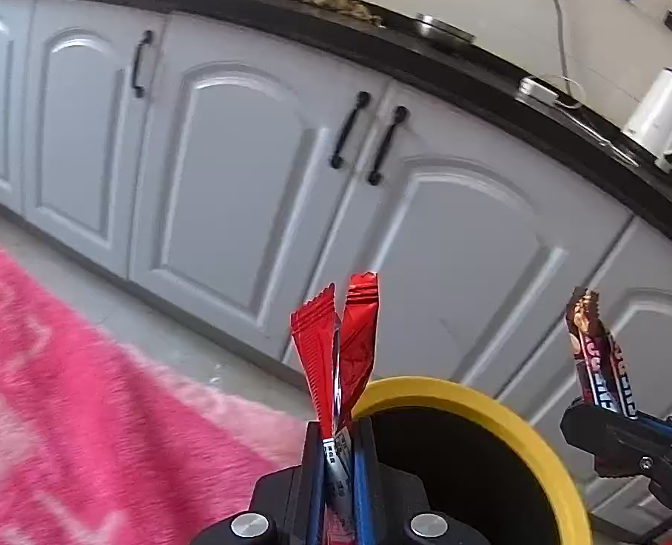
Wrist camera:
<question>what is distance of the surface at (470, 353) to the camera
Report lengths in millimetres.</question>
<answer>In this image, the depth of the surface at (470, 353) is roughly 752 mm.</answer>
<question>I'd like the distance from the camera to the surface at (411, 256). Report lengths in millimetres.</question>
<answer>From the viewpoint of this photo, the surface at (411, 256) is 709 mm away.</answer>
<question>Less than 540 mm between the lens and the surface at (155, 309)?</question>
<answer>no</answer>
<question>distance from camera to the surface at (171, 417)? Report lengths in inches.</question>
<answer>The estimated depth of the surface at (171, 417) from the camera is 9.1 in.</answer>
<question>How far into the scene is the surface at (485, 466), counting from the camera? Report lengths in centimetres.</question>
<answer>From the viewpoint of this photo, the surface at (485, 466) is 40.7 cm away.</answer>
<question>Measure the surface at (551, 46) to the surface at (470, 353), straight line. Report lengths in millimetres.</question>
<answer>The actual distance between the surface at (551, 46) and the surface at (470, 353) is close to 782 mm.</answer>
